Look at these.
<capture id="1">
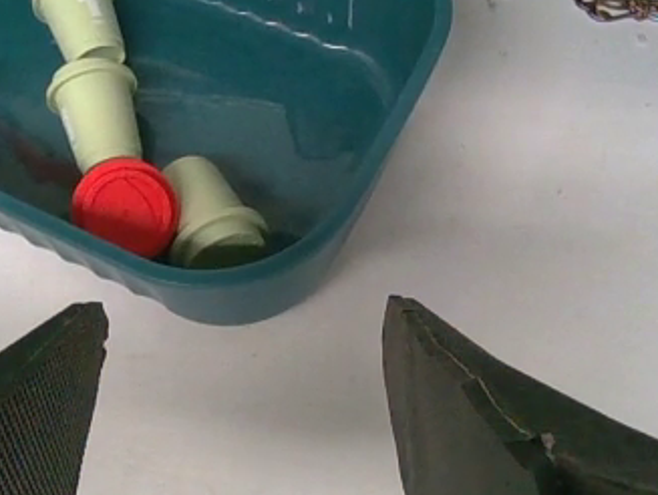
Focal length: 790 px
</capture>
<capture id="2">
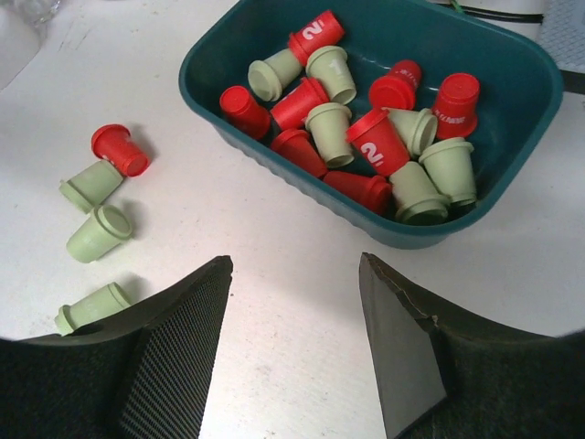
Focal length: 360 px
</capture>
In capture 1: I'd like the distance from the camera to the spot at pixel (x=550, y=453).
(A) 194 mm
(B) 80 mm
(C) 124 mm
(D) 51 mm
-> (B)
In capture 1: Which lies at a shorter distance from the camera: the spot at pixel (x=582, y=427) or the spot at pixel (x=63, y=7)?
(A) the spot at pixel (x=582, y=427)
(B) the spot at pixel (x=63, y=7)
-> (A)
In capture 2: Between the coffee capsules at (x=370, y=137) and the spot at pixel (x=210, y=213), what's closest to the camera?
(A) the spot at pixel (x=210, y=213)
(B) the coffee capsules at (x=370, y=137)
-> (B)
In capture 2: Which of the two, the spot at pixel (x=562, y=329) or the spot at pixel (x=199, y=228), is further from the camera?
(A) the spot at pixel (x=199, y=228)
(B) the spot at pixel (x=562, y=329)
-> (A)
